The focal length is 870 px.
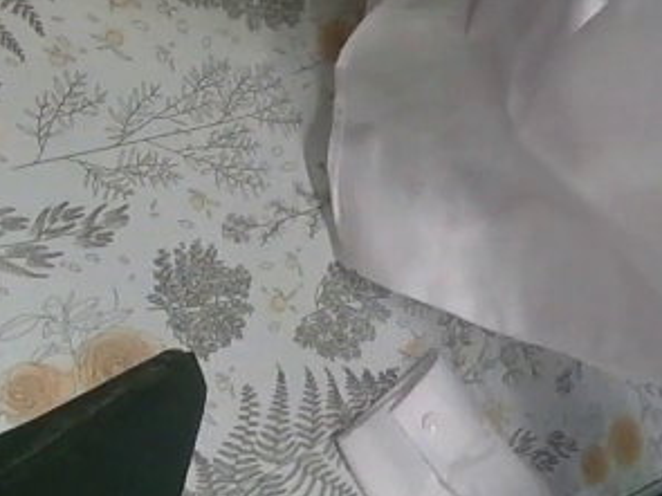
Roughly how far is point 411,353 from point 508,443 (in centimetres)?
9.8

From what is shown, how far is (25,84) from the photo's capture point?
0.459 meters

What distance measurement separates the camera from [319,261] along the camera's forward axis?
52.8 centimetres

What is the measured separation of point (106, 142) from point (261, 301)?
118 millimetres

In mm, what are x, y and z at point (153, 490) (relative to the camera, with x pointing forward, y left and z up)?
(132, 25, -35)

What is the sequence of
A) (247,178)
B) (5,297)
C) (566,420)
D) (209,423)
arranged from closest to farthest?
(5,297) → (209,423) → (247,178) → (566,420)

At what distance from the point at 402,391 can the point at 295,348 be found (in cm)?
7.9

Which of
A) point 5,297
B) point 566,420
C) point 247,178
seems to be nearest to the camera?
point 5,297

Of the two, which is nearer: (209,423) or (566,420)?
(209,423)

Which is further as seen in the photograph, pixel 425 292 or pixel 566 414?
pixel 566 414

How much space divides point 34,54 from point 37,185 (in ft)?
0.220

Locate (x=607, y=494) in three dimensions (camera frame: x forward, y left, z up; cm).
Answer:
(61.9, -20.3, -18.3)

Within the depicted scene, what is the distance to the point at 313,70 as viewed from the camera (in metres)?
0.554

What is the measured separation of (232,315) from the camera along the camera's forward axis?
1.615 feet

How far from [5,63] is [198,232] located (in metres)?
0.124

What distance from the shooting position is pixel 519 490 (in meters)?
0.549

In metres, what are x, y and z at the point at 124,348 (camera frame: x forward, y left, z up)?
(0.458, 0.101, -0.051)

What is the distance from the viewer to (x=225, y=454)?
474 millimetres

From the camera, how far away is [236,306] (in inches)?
19.48

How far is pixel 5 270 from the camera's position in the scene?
436mm

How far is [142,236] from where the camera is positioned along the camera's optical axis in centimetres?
47.4

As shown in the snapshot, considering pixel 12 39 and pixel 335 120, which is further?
pixel 335 120

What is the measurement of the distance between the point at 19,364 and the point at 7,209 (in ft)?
0.242
